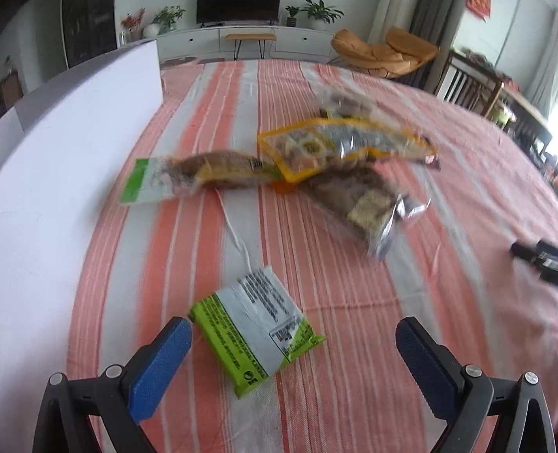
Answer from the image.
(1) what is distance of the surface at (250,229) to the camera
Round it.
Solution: 0.17 meters.
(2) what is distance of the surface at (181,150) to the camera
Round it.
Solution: 0.22 meters.
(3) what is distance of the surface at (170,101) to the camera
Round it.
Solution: 0.30 meters.
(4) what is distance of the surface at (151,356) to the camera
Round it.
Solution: 0.07 meters.
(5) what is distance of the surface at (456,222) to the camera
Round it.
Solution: 0.19 meters.
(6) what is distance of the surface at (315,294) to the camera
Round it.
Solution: 0.14 meters.
